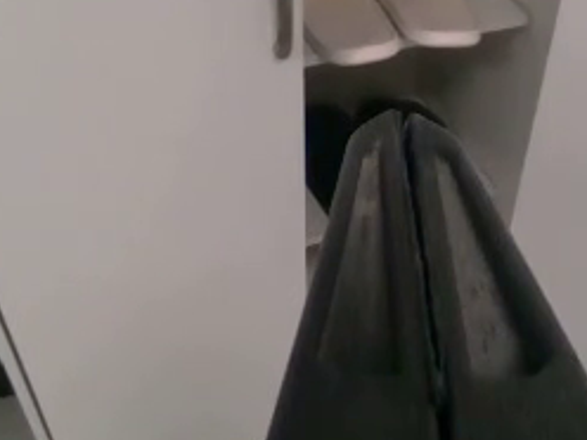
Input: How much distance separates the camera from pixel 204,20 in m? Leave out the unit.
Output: 0.505
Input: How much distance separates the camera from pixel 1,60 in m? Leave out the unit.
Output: 0.481
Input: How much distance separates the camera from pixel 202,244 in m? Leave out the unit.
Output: 0.608
